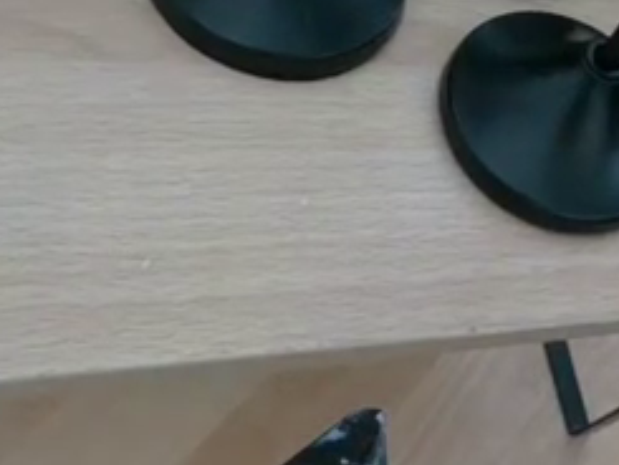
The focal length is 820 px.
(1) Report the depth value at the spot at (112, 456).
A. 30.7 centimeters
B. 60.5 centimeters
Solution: A
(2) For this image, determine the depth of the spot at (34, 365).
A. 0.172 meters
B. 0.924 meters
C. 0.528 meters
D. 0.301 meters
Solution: A
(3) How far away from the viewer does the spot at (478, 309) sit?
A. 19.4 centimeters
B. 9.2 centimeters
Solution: A
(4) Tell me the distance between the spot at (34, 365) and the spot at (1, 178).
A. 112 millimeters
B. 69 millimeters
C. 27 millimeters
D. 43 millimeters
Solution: D
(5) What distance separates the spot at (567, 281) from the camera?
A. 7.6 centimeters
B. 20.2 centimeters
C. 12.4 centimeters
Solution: B
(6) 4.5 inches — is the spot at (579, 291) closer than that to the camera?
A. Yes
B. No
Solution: B
